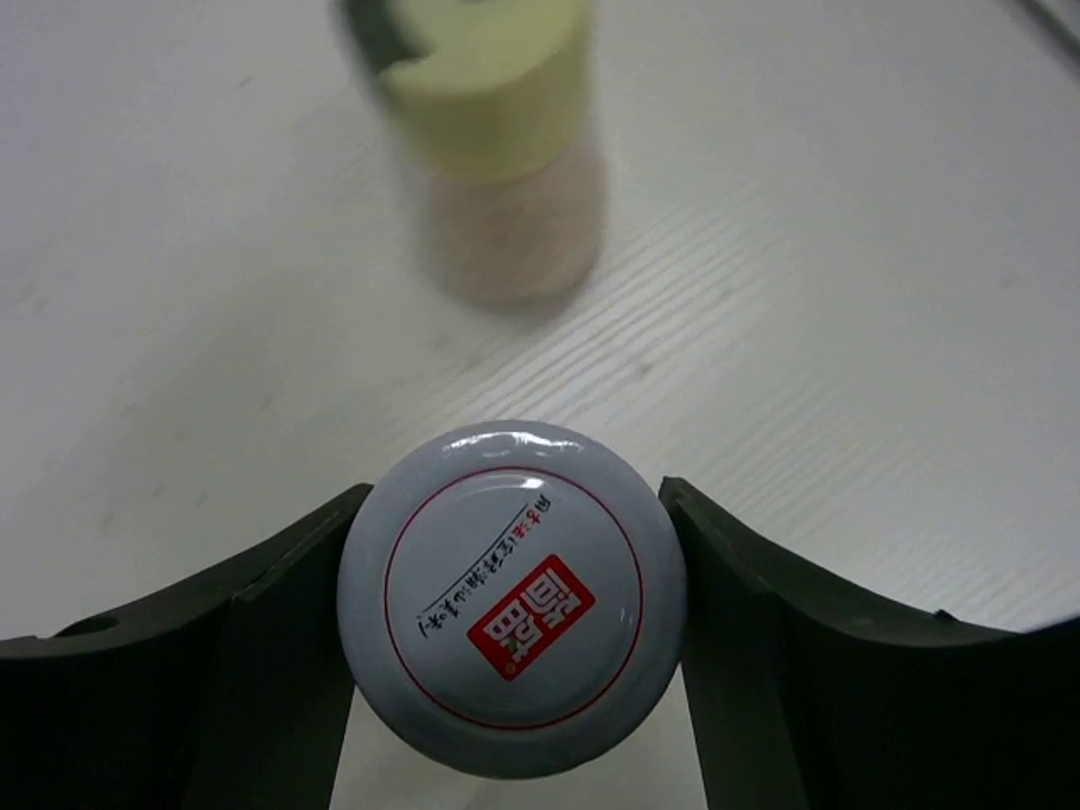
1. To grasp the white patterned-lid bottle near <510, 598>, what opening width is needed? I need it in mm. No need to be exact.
56mm, roughly.
